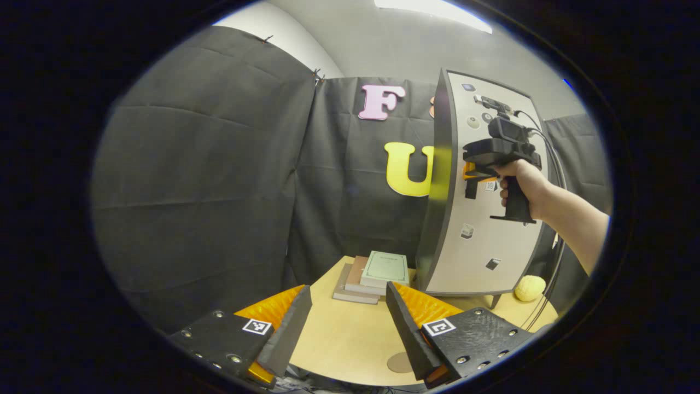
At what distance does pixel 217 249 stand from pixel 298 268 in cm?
58.8

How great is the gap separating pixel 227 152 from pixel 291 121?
0.451m

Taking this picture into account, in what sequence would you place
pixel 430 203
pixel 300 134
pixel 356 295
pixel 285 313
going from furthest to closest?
pixel 300 134, pixel 430 203, pixel 356 295, pixel 285 313

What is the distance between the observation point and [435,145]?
65.7 centimetres

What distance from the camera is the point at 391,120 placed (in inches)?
36.19

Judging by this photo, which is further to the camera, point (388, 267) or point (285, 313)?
point (388, 267)

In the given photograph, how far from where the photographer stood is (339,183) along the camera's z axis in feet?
3.155

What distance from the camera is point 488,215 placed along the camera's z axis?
1.181ft

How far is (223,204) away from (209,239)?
182 millimetres

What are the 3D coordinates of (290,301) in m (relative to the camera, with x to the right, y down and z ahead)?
(-0.045, 0.089, 0.108)

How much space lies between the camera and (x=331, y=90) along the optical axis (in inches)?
39.13

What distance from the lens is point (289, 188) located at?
3.104ft

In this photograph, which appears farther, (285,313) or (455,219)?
(455,219)

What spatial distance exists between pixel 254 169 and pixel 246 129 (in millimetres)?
223

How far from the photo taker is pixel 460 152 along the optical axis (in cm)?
37.8

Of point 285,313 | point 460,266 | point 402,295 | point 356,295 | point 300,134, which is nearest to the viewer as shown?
point 285,313

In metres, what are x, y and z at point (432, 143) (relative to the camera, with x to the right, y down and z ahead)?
(0.468, -0.357, 0.851)

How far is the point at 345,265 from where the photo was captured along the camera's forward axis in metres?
0.784

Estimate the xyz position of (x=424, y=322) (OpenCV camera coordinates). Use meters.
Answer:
(0.046, 0.085, 0.073)

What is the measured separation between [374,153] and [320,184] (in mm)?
362

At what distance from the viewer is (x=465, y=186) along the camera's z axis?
0.378m

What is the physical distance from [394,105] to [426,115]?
0.213 m

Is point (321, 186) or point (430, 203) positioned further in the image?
point (321, 186)
